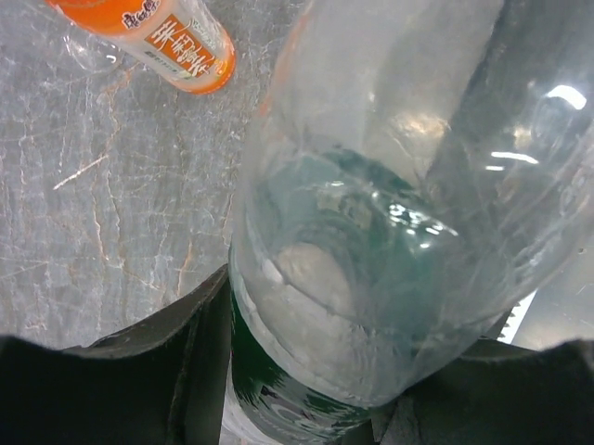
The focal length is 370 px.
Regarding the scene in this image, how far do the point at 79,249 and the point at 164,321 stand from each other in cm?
33.6

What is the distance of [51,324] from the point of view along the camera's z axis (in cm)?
37.6

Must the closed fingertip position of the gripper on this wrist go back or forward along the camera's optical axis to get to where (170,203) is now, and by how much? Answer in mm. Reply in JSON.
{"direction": "forward", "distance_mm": 202}

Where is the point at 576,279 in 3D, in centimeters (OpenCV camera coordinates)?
(25.2, 5.1, 33.0)

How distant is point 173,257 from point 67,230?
11.3 centimetres

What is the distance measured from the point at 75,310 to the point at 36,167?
14.9cm

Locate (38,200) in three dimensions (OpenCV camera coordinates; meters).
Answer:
(-0.265, -0.023, 0.362)

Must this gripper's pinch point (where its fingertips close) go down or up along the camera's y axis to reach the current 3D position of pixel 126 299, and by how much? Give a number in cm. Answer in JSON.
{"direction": "down", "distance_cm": 5.9}

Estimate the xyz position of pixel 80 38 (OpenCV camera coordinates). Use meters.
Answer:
(-0.210, -0.175, 0.340)

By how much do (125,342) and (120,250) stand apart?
32.1cm

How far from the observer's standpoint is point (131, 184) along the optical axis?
1.156 ft

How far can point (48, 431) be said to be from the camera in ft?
0.121

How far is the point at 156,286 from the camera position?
1.189 feet

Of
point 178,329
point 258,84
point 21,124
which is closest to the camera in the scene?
point 178,329

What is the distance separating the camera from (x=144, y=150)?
0.348 m

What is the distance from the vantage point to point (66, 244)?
1.197 ft

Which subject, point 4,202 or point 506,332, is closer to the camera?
point 506,332

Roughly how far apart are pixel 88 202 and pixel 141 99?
115 millimetres

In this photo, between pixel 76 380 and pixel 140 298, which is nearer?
pixel 76 380

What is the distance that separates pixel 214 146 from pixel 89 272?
0.598 feet

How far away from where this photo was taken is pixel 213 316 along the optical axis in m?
0.091

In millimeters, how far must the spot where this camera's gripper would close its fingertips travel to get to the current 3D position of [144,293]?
272

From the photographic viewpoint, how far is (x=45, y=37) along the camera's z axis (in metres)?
0.343

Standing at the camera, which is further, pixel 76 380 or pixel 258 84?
pixel 258 84

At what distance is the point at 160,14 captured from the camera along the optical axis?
0.640 feet

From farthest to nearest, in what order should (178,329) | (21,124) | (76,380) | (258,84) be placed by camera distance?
(21,124)
(258,84)
(178,329)
(76,380)

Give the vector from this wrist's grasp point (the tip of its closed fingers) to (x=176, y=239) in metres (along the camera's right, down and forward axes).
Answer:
(-0.121, -0.003, 0.206)
